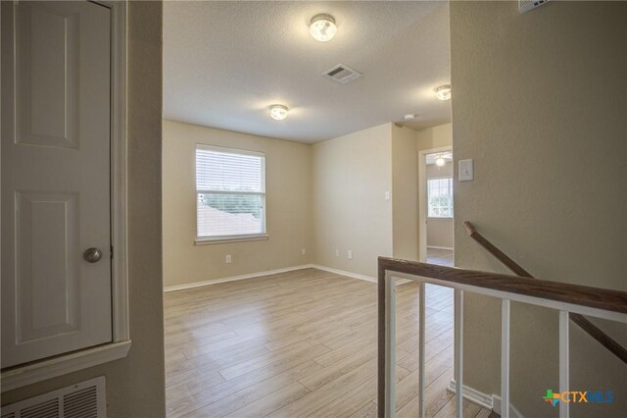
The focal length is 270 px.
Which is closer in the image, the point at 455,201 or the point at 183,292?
the point at 455,201

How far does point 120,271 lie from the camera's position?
102 centimetres

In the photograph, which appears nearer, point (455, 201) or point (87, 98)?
point (87, 98)

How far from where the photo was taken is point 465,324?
1.64 meters

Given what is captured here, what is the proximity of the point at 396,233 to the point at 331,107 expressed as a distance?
6.61 ft

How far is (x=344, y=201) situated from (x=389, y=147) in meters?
1.21

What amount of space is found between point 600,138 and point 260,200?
13.4 feet

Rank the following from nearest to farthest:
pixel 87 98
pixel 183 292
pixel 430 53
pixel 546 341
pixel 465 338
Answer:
1. pixel 87 98
2. pixel 546 341
3. pixel 465 338
4. pixel 430 53
5. pixel 183 292

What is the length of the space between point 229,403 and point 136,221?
1202 millimetres

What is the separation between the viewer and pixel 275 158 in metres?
4.84

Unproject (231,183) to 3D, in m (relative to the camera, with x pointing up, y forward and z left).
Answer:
(0.40, 4.33, 1.30)

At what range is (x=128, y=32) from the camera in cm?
106

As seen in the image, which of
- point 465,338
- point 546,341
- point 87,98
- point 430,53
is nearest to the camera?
point 87,98

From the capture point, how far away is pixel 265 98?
3072mm

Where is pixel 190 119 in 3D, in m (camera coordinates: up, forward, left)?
(1.23, 3.73, 1.68)

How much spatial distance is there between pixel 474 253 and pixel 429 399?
910mm

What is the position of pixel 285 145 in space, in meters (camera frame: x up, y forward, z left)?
(1.16, 4.98, 0.51)

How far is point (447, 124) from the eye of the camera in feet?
13.2

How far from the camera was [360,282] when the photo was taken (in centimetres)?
418

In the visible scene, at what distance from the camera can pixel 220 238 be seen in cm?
419

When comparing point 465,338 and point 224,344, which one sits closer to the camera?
point 465,338

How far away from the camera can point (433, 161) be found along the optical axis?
7633mm

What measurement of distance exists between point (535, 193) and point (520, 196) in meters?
0.06
